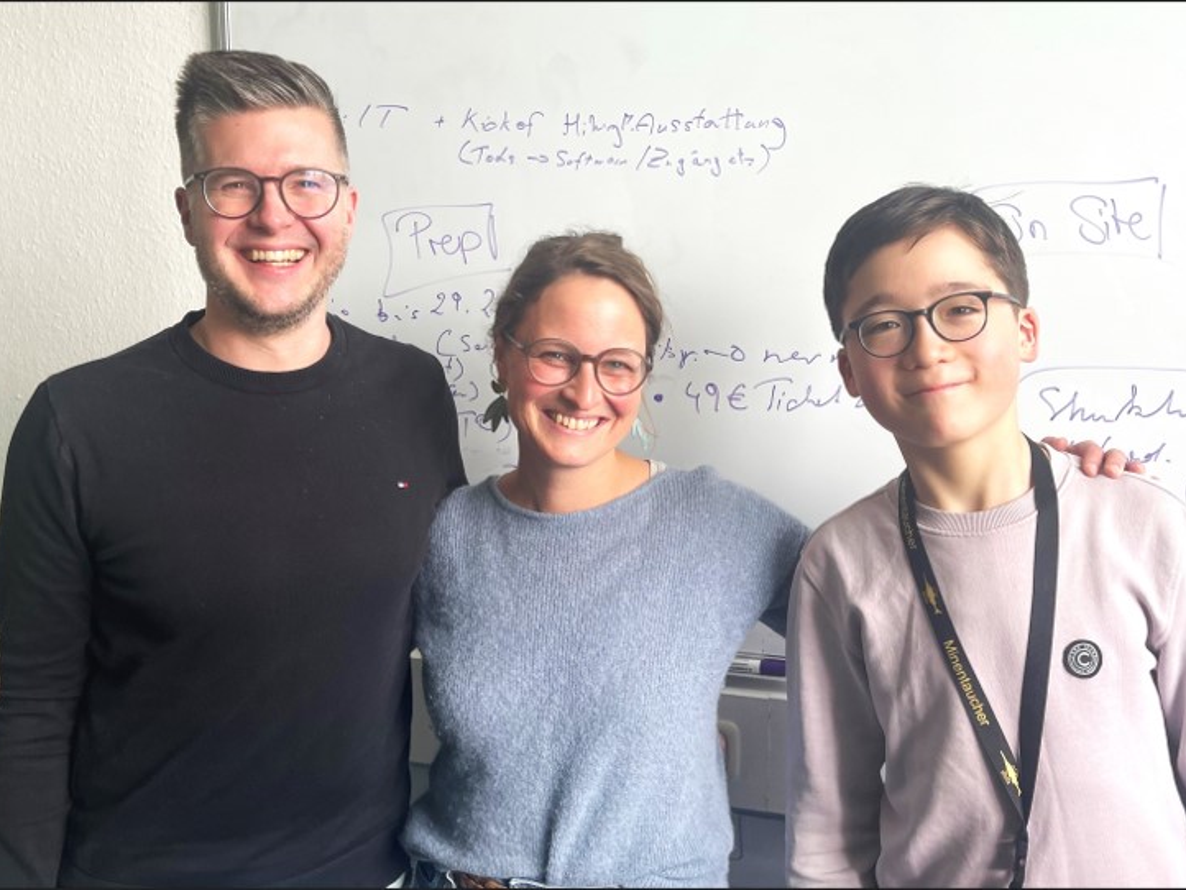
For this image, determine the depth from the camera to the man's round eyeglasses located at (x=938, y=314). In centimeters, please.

About 77.7 centimeters

